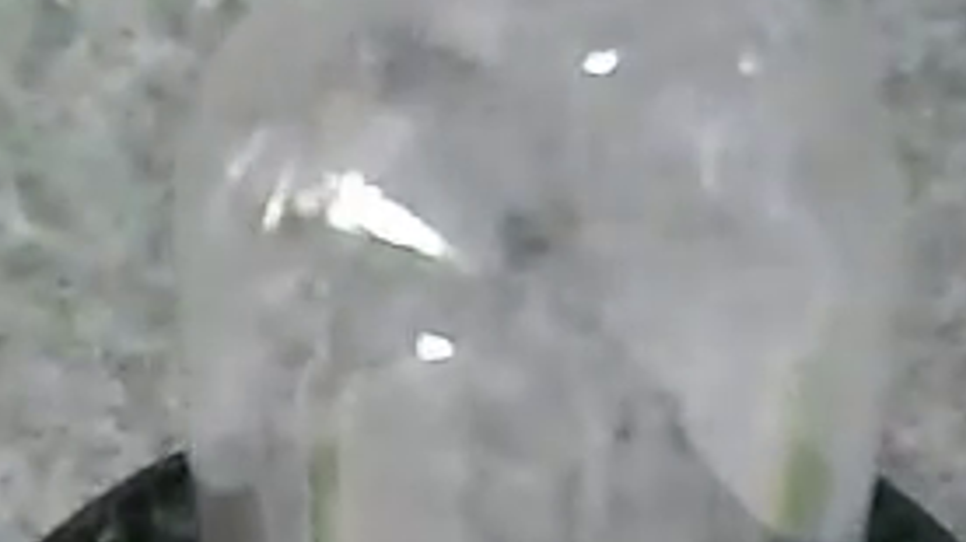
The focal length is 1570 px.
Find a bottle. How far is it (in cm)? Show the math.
Location: (544, 215)
Endpoints: (183, 349), (890, 349)
Span in pixels = 890 - 183 = 707 px
Real span: about 5.2 cm
Distance = focal length * real span / span in pixels = 1570 * 5.2 / 707 = 11.5 cm
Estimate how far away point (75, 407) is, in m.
0.124
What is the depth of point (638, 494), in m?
0.118
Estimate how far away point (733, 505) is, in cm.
11.8
